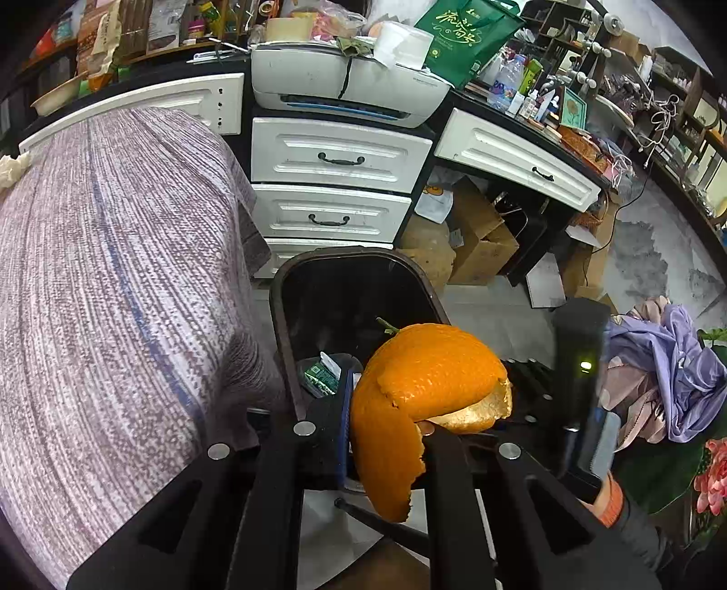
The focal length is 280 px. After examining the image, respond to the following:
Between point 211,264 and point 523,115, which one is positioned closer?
point 211,264

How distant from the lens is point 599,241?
108.2 cm

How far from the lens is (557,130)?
0.76 metres

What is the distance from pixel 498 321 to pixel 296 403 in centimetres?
111.4

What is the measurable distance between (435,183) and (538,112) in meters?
0.55

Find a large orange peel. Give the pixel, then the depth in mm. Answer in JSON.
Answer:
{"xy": [423, 390], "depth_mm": 82}

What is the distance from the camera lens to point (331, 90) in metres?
0.42

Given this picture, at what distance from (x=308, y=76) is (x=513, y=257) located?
1171 mm

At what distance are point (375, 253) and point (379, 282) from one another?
55mm

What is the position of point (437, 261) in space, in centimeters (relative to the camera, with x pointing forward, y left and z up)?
(94.4, -25.5, 15.1)

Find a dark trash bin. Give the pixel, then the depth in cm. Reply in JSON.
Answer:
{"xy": [291, 291], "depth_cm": 36.9}

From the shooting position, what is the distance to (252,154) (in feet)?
1.78

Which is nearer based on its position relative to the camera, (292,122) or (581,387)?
(581,387)

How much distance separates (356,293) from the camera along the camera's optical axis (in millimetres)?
448

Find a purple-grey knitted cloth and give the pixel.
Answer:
(114, 291)

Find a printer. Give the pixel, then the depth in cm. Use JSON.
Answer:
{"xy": [350, 86], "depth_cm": 42.0}

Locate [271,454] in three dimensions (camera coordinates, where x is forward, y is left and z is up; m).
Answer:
(0.065, 0.025, -0.041)

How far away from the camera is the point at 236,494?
0.06 metres

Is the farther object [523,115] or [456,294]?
[456,294]

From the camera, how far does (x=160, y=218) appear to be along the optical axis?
127mm

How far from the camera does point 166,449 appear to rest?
0.231ft
